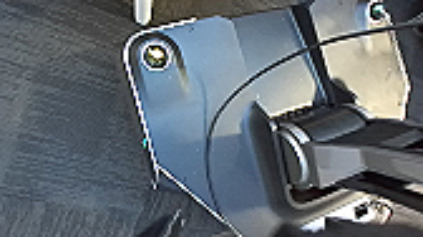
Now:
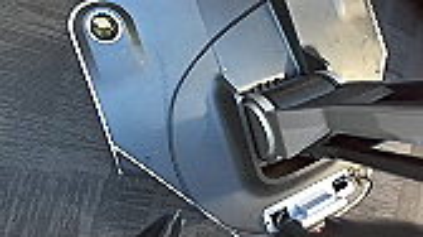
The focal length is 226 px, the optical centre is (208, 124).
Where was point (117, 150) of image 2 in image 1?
[159, 168]
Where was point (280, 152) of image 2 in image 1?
[311, 180]
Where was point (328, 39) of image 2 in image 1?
[355, 72]
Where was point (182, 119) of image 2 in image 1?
[219, 143]
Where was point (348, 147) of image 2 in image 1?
[382, 184]
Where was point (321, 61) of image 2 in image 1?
[348, 94]
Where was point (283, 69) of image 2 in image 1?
[311, 98]
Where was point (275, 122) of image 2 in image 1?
[311, 154]
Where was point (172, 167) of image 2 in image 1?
[207, 187]
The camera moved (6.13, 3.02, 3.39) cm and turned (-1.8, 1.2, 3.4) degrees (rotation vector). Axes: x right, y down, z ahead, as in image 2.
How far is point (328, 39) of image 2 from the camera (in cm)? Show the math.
Same point in image 1: (355, 72)
Lens distortion: small
Corrected for the turn = (355, 72) rotated by (1.8, -1.2, -3.4) degrees = (346, 57)
Shift in x = 346 - 328 = 18 px
Pixels from centre = 346 - 208 = 138 px
Depth = (focal length * move right - pixels from centre * move ahead) / shift = (226 * 6.13 - 138 * 3.39) / 18 = (1385.38 - 467.82) / 18 = 917.56 / 18 = 51.0 cm
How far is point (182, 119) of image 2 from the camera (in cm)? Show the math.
Same point in image 1: (219, 143)
Lens distortion: small
Corrected for the turn = (219, 143) rotated by (1.8, -1.2, -3.4) degrees = (215, 135)
Shift in x = 215 - 182 = 33 px
Pixels from centre = 215 - 208 = 7 px
Depth = (focal length * move right - pixels from centre * move ahead) / shift = (226 * 6.13 - 7 * 3.39) / 33 = (1385.38 - 23.73) / 33 = 1361.65 / 33 = 41.3 cm
